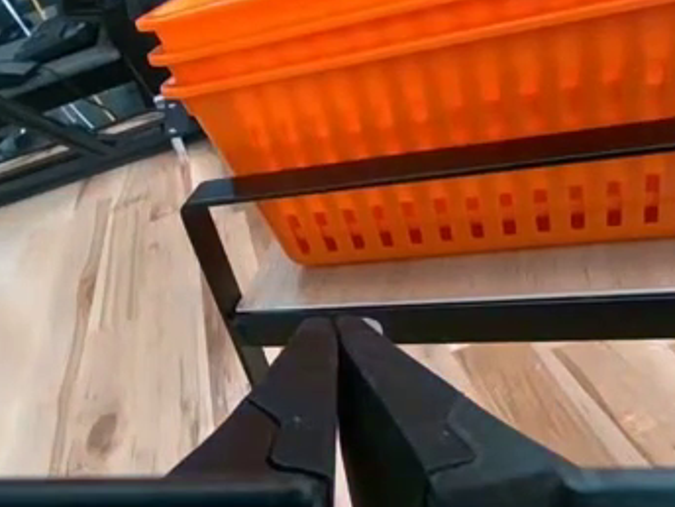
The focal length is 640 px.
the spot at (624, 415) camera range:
12 in.
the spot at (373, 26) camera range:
6 in.
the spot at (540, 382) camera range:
13 in.
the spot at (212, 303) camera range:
17 in.
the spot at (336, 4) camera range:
6 in.
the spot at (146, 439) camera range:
14 in.
